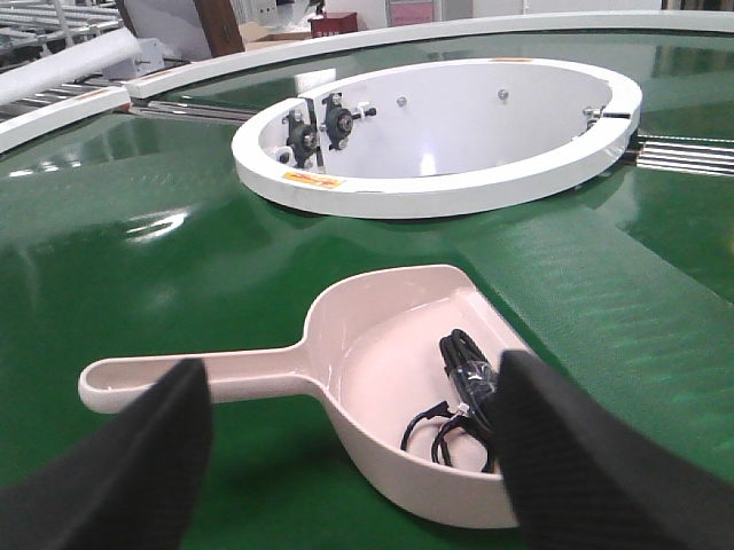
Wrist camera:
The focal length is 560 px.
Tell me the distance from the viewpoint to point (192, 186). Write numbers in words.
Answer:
Eighty centimetres
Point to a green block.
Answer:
Not in frame
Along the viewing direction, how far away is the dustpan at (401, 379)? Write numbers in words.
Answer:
Forty-one centimetres
